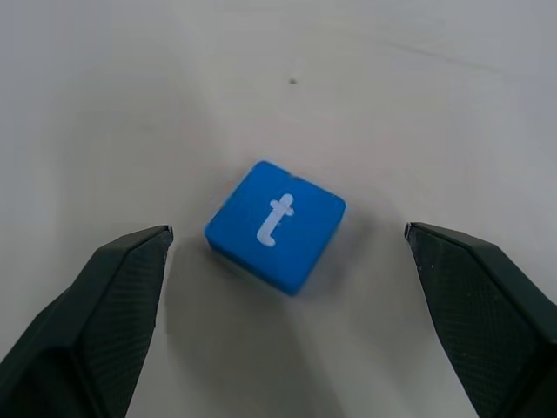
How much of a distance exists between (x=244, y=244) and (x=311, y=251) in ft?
0.064

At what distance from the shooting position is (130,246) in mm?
76

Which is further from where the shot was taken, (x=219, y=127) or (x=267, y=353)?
(x=219, y=127)

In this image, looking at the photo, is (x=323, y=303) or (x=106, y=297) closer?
(x=106, y=297)

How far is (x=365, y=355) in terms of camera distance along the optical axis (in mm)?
99

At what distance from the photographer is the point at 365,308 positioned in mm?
106

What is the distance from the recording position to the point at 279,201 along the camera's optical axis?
10.7cm

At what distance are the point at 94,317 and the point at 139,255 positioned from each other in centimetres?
2.1

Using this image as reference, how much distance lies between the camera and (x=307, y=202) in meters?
0.106

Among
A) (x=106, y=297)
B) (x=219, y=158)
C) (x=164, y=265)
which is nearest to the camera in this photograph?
(x=106, y=297)

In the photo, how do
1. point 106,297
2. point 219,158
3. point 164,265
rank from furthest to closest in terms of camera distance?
point 219,158
point 164,265
point 106,297

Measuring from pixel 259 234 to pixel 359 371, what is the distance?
0.048 meters

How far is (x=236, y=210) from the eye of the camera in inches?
4.18

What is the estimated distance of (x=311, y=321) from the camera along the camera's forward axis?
106 millimetres

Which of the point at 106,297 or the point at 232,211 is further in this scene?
the point at 232,211

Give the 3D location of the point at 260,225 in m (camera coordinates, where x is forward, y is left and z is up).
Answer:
(0.104, 0.004, -0.005)

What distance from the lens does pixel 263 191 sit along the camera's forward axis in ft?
0.357

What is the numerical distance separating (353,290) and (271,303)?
0.027m

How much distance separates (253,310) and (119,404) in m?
0.048

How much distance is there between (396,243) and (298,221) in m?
0.037

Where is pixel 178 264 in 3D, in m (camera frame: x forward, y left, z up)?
(0.115, 0.032, -0.019)

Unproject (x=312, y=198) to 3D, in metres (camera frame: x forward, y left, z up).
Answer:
(0.107, -0.012, 0.003)

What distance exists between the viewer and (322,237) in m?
0.102
